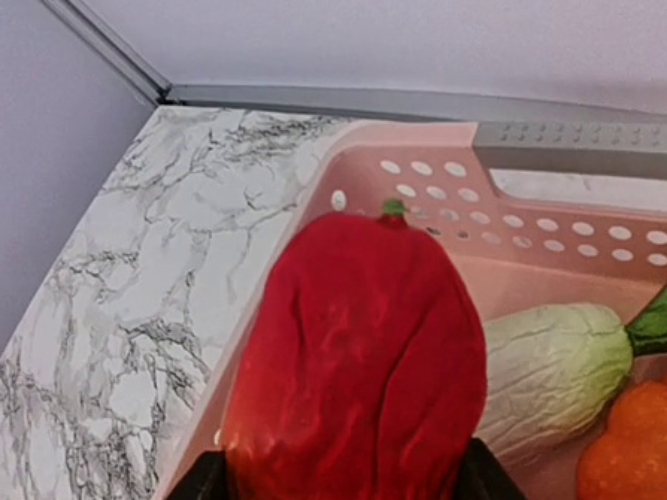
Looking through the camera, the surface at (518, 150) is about 15.7 cm away.
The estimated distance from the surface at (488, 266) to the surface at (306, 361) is 16.4 cm.
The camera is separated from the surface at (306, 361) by 8.6 cm.
